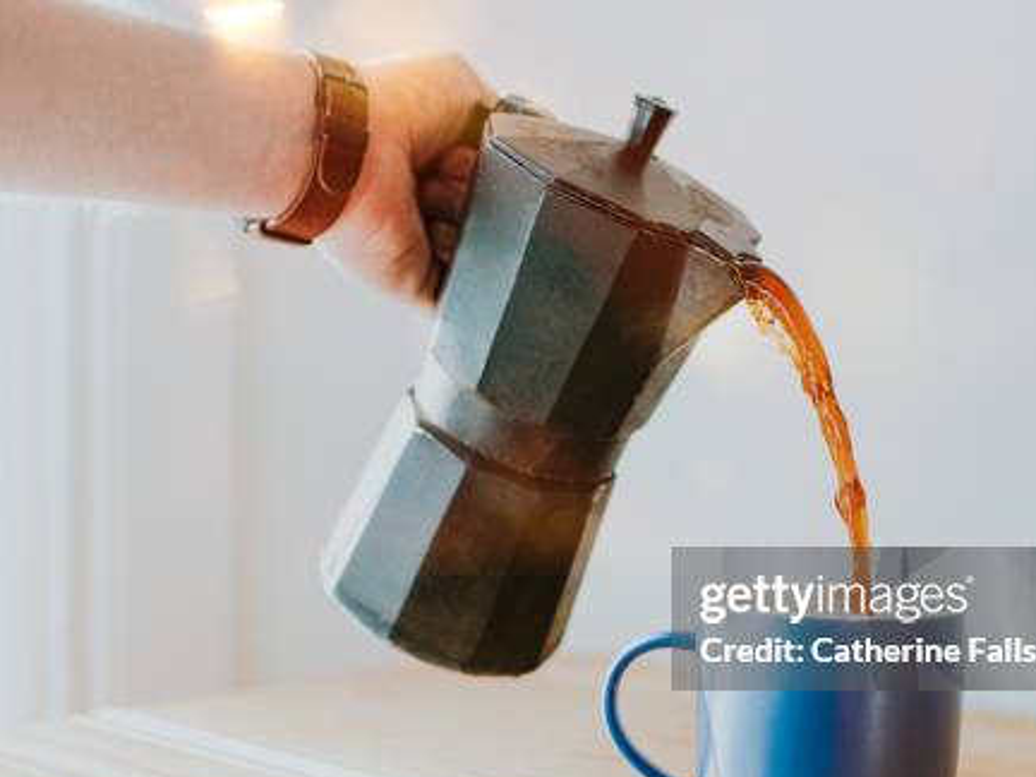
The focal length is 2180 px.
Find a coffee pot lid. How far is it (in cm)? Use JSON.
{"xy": [624, 173], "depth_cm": 72.9}
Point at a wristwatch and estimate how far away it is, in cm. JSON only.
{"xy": [327, 157], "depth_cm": 80.1}
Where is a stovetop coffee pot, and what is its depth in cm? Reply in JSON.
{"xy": [533, 389], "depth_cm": 73.5}
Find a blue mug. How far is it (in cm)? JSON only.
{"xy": [814, 775], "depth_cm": 67.5}
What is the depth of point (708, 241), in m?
0.716
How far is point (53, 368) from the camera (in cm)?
110.6
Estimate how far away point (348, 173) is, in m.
0.805
